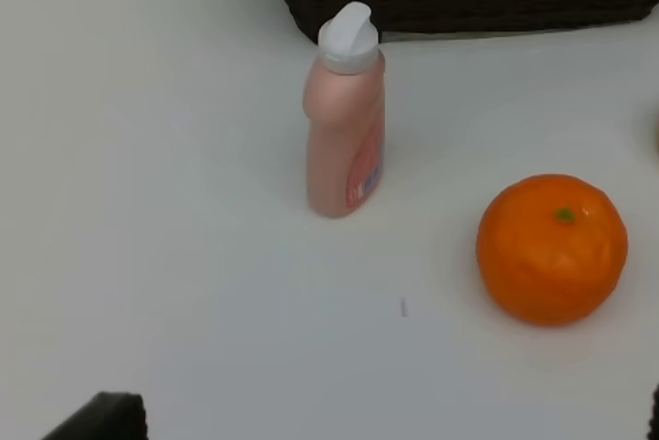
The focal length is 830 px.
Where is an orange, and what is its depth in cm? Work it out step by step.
Position in the image: (551, 237)
Edge pixels: (477, 250), (626, 250)
Apparent size = 626 − 477 = 149 px
Real size ≈ 6.9 cm
Depth = focal length × real size ÷ apparent size = 830 × 6.9 ÷ 149 = 38.4 cm
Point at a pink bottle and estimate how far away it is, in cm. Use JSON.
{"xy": [344, 93], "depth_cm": 38.9}
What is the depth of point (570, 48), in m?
0.532
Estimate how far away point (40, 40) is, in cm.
52.3
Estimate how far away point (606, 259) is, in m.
0.383
